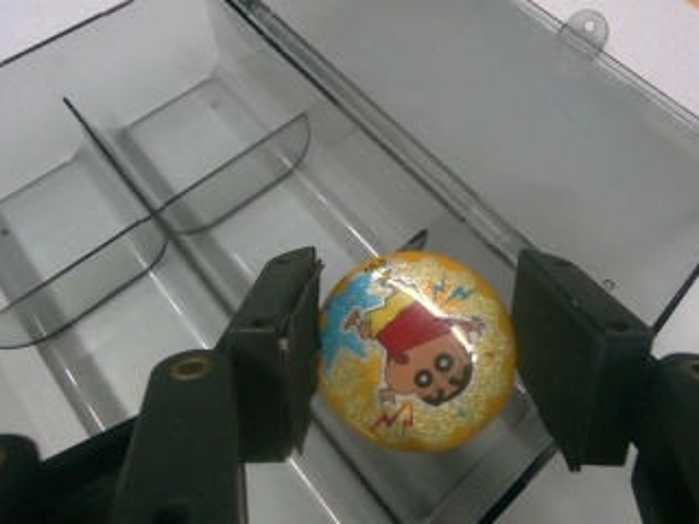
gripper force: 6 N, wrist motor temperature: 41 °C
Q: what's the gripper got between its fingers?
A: it's holding a round, glittery yellow thing with a cartoon character on it.
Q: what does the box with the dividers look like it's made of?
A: it looks like clear plastic.
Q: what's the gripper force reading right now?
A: 6 N
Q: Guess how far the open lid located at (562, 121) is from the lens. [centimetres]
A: 19.0
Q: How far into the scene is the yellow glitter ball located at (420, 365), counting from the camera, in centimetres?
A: 8.5
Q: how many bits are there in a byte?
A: eight bits
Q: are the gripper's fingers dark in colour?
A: yes, they're dark
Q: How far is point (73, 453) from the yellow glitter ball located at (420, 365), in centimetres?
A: 5.4
